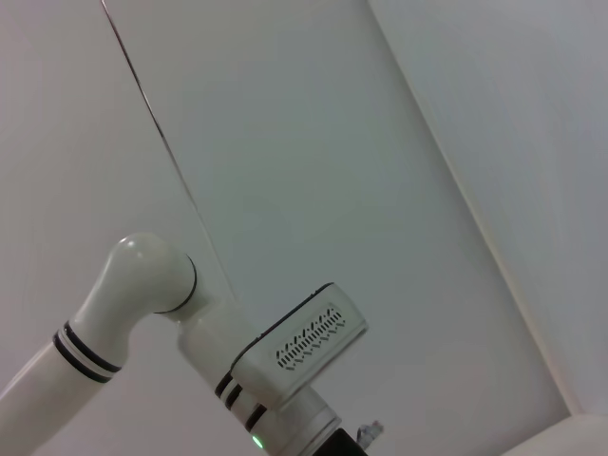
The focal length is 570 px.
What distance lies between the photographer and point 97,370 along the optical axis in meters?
0.45

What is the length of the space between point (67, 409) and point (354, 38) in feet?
2.29

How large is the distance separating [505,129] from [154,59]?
53.0 cm

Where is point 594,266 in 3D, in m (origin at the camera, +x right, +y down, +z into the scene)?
(0.359, 0.047, 0.736)

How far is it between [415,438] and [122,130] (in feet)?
2.09

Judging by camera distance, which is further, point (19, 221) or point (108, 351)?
point (19, 221)

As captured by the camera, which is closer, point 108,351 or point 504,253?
point 108,351

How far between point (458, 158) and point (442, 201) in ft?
0.24

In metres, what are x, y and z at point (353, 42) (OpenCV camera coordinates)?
(0.069, -0.299, 0.923)

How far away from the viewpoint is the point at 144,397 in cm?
83.0

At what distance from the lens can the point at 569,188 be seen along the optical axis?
2.410 ft

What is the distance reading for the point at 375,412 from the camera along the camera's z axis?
865 millimetres

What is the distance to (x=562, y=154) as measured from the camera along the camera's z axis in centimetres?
72.7

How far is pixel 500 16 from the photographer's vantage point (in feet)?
2.45

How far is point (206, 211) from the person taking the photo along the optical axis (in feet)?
2.85

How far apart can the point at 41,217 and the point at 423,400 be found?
2.052 feet

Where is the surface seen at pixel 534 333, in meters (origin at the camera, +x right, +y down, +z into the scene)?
(0.346, 0.162, 0.896)

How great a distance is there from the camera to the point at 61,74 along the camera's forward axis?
2.853 ft

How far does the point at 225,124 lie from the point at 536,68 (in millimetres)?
445

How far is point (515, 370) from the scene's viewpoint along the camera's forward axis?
0.89m
